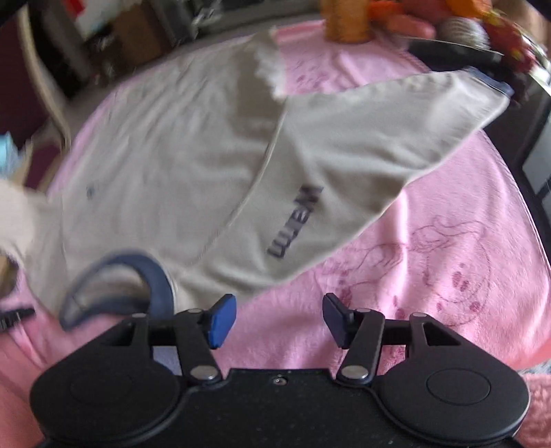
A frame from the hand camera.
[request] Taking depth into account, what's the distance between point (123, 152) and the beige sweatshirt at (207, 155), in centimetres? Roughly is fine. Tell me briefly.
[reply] 17 centimeters
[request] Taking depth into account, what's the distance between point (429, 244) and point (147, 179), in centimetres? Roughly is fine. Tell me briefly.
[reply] 29 centimeters
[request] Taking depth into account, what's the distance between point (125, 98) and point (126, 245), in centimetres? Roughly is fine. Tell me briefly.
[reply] 42 centimeters
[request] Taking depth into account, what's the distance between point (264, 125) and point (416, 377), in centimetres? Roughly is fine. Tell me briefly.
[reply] 27 centimeters
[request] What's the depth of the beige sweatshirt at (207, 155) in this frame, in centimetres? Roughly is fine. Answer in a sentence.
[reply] It's about 26 centimeters away.
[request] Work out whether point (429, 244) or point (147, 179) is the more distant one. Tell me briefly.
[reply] Point (147, 179), by depth.
